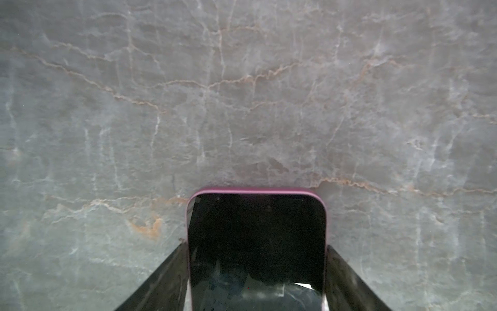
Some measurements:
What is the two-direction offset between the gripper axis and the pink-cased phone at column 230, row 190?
Slide 12 mm to the left and 30 mm up.

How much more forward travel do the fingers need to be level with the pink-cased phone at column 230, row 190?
Around 13 mm forward.

